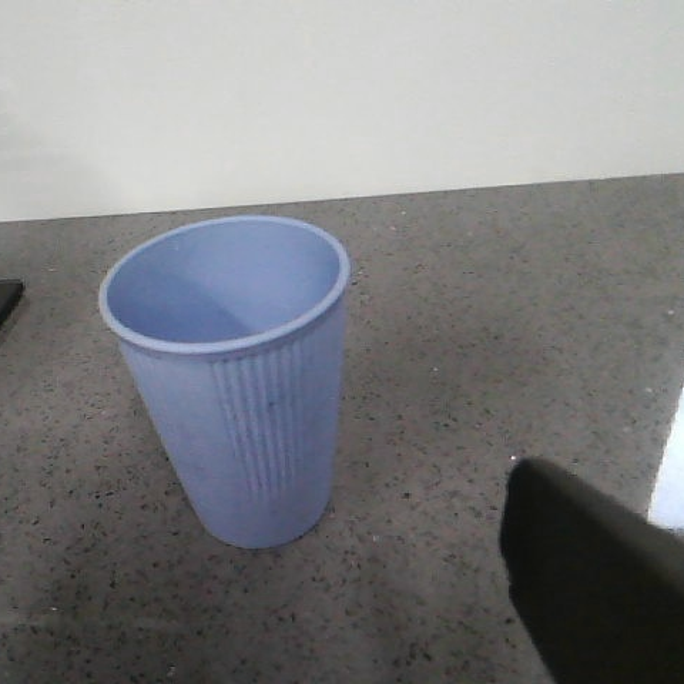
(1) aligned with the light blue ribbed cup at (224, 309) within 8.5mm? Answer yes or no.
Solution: no
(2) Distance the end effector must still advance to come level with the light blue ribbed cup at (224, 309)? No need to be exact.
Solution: 0.16m
